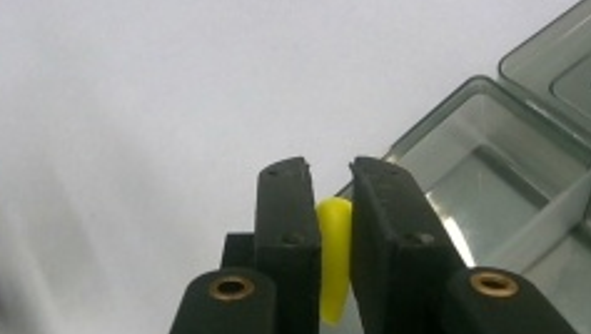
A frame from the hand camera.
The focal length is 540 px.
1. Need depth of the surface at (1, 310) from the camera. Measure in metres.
0.257 metres
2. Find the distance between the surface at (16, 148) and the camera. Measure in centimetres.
30.7 centimetres
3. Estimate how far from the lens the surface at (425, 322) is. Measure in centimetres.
7.8 centimetres
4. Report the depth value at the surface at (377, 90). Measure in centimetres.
24.4 centimetres
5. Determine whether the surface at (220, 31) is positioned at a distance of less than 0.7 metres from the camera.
yes
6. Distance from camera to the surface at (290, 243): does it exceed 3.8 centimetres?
yes
